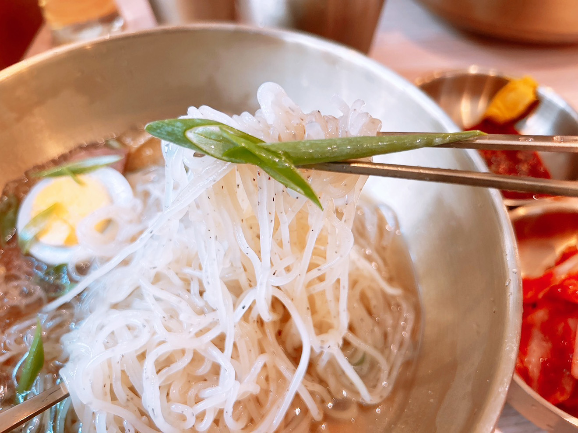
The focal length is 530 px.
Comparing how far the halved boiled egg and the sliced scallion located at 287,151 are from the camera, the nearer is the sliced scallion.
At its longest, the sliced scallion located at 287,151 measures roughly 9cm.
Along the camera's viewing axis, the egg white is 21cm out.
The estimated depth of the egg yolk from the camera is 22cm.
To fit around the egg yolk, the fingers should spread 3cm.
